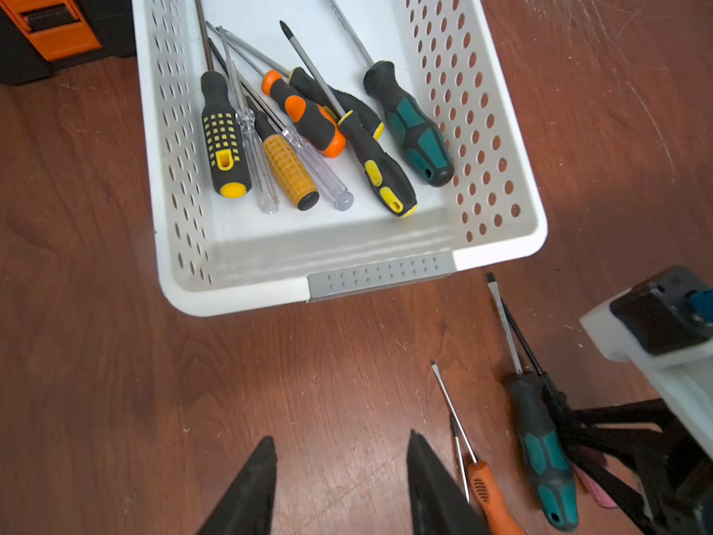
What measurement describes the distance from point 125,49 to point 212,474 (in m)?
0.291

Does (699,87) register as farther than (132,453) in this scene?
Yes

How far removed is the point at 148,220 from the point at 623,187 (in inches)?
17.16

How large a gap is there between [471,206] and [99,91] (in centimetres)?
29.8

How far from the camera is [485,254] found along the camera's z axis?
0.168m

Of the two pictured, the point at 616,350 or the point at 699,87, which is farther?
the point at 699,87

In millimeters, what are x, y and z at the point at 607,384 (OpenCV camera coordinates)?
(215, 94, 264)

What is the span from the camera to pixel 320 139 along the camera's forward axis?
0.232 metres

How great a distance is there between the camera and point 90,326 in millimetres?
193

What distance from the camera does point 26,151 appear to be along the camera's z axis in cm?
20.6

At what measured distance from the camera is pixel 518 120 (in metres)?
0.304

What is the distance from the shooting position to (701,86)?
1.213 feet

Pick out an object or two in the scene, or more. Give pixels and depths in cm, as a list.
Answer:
- bin [247, 301]: 13.7 cm

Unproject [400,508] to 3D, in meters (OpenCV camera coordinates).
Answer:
(0.031, 0.159, 0.210)

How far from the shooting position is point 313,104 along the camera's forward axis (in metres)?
0.234

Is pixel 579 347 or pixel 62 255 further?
pixel 579 347

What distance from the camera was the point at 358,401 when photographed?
0.219m

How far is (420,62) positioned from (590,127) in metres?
0.195
